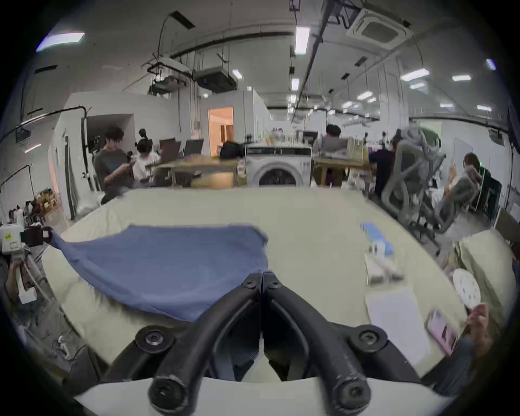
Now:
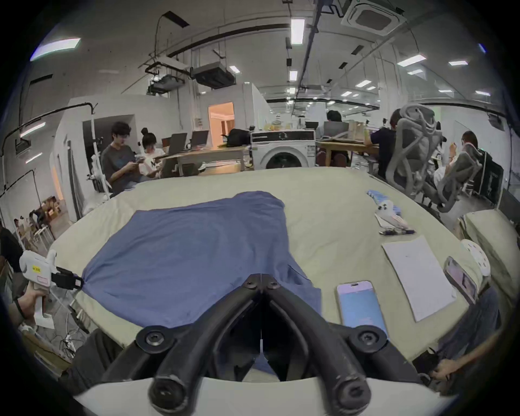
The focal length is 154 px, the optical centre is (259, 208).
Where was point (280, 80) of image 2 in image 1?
[282, 87]
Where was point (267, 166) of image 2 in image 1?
[260, 181]
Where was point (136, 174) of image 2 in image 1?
[128, 178]
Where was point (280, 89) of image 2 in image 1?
[282, 96]
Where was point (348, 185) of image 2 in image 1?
[341, 213]
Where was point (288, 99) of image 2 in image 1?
[288, 107]
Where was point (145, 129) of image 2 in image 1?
[142, 130]
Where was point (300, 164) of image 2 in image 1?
[294, 181]
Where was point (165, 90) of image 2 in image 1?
[166, 90]
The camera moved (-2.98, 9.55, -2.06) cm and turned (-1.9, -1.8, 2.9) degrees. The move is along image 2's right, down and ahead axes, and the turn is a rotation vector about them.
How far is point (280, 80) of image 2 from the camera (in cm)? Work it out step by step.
Same point in image 1: (282, 87)
Lens distortion: too large to triangulate
Estimated depth ≈ 502.9 cm
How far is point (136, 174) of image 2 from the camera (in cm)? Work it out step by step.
Same point in image 1: (128, 178)
Lens distortion: too large to triangulate
Estimated depth ≈ 135.5 cm
